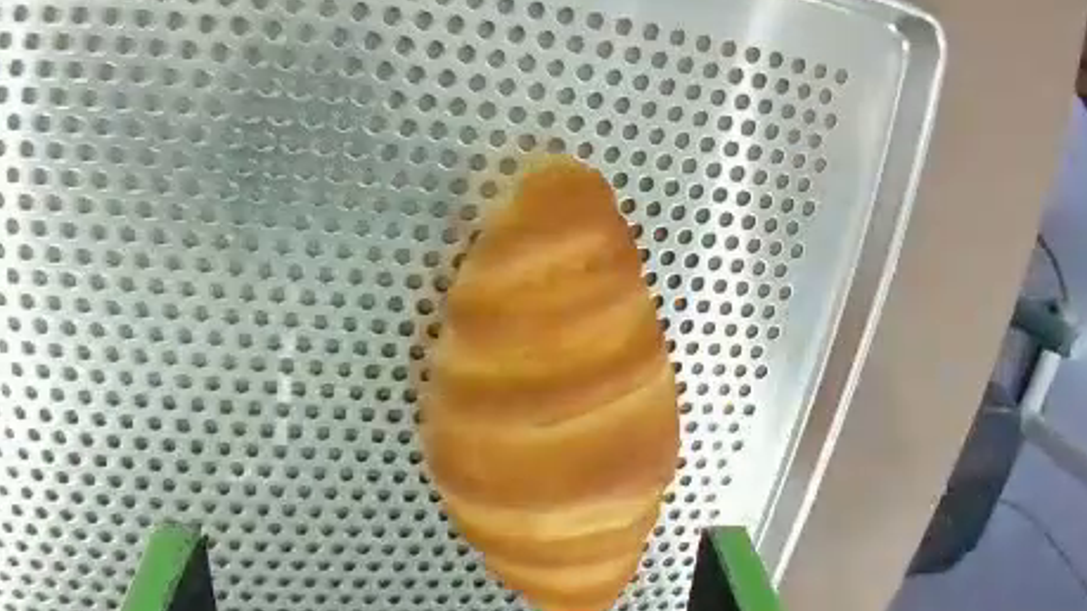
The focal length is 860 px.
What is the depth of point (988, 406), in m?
0.936
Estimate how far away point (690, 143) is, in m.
0.233
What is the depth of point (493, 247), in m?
0.212
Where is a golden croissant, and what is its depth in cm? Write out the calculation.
Location: (550, 403)
Edges: (424, 431), (668, 363)
Apparent size = √((668 − 424)² + (431 − 363)²) = 253 px
Physical size ≈ 6.6 cm
Depth = focal length × physical size / apparent size = 860 × 6.6 / 253 = 22.4 cm
